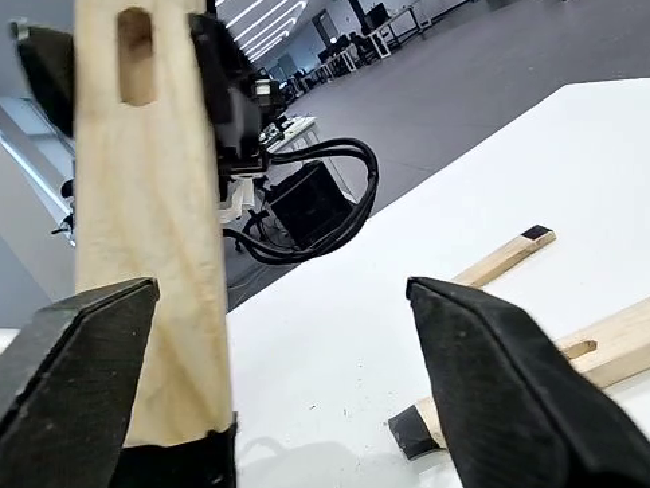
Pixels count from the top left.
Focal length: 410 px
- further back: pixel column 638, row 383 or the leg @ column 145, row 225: pixel column 638, row 383
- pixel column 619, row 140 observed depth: 0.503 m
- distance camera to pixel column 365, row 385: 0.394 m
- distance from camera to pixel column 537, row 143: 0.611 m
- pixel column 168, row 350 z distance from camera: 0.119 m
